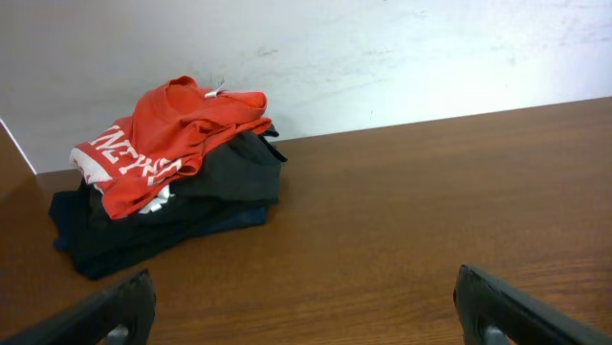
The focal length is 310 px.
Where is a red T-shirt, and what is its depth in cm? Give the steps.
Pixel: (149, 151)
Endpoints: (90, 183), (235, 93)
Apparent size = sqrt((235 - 90)^2 + (183 - 93)^2) = 171 px
True size: about 21.0 cm
Depth = focal length * true size / apparent size = 310 * 21.0 / 171 = 38.1 cm
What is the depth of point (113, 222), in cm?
34.3
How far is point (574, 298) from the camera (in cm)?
26.2
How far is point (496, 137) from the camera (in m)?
0.530
